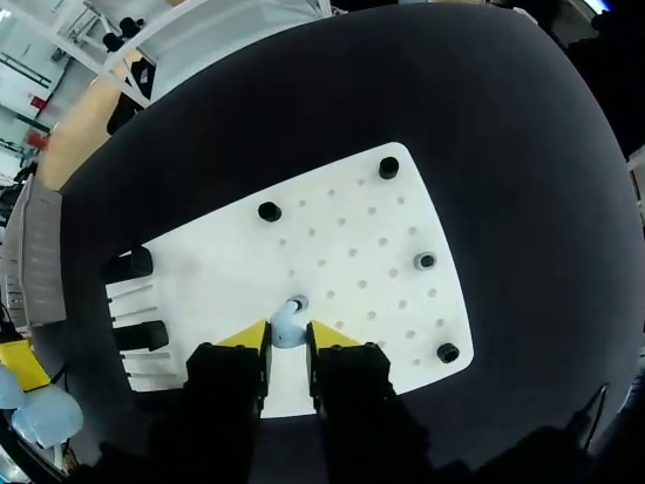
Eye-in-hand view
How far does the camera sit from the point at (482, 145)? It's 0.152m away.
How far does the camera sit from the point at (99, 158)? It's 0.221m away.
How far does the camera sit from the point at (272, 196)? It's 0.164m away.
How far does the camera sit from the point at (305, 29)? It's 0.192m away.
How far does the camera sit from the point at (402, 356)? It's 0.139m away.
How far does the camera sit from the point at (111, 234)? It's 0.193m away.
